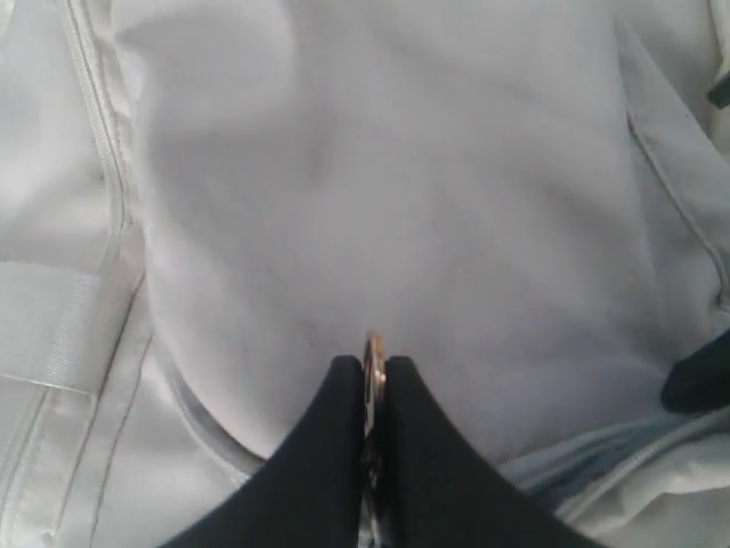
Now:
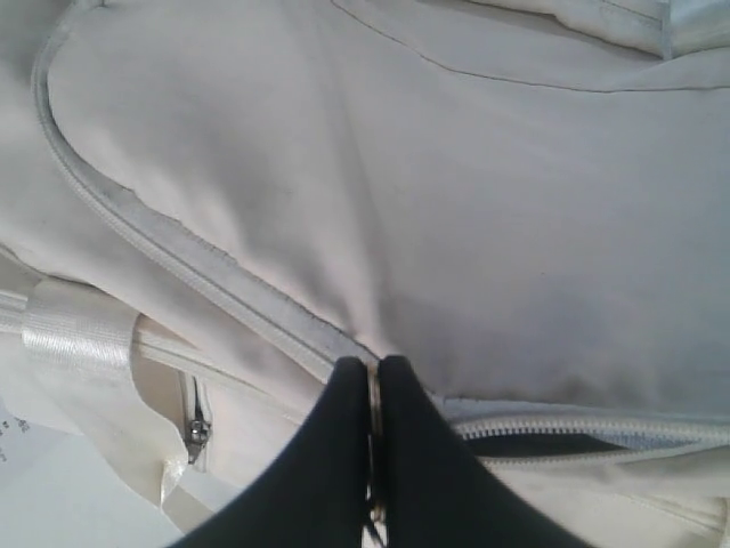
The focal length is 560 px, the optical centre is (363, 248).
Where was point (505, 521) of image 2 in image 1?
on the gripper
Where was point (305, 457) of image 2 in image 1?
on the gripper
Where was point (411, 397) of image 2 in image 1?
on the gripper
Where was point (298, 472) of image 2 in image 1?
on the gripper
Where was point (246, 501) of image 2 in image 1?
on the gripper
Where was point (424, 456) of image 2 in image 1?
on the gripper
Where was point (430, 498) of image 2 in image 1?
on the gripper
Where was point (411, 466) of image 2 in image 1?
on the gripper
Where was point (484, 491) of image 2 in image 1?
on the gripper
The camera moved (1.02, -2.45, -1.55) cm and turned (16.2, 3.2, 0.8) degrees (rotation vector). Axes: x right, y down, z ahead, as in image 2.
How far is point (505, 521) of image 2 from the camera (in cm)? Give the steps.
Same point in image 1: it moves with the camera, so can't triangulate
Estimated depth: about 6.3 cm
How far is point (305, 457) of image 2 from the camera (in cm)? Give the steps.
Same point in image 1: it moves with the camera, so can't triangulate
Estimated depth: about 7.9 cm
